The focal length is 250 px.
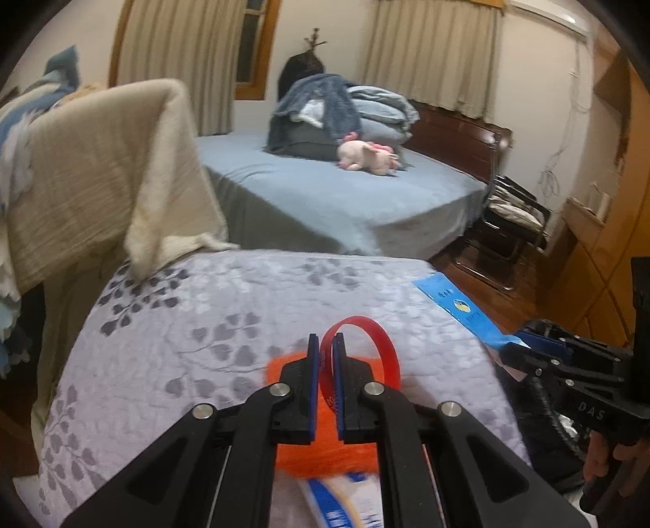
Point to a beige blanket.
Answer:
(102,163)

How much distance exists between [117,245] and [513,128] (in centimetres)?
268.4

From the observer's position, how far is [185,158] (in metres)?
0.361

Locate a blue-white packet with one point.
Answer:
(345, 504)

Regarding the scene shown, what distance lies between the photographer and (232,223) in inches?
38.16

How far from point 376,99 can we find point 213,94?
1.556 meters

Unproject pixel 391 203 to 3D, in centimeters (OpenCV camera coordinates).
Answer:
(23.0, -25.2, 80.8)

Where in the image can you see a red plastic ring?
[376,337]

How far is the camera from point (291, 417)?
0.069 m

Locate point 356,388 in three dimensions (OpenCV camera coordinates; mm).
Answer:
(11, 40, 83)

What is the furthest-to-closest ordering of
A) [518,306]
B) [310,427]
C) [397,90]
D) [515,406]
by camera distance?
[397,90] > [518,306] > [515,406] > [310,427]

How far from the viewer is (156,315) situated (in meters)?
0.268

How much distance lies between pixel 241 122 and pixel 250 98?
0.975 feet

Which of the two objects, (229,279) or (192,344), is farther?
(229,279)

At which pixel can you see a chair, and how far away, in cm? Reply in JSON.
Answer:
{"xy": [512, 215], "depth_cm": 111.6}

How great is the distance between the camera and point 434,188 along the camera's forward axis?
1.138 m

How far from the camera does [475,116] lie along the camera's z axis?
161.3cm

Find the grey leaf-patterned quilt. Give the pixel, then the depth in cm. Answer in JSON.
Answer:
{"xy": [183, 325], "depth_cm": 26.7}

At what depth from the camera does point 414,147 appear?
2.141 metres

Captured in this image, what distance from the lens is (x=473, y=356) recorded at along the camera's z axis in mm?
285

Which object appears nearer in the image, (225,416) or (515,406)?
(225,416)

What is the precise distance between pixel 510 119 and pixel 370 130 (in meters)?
1.583
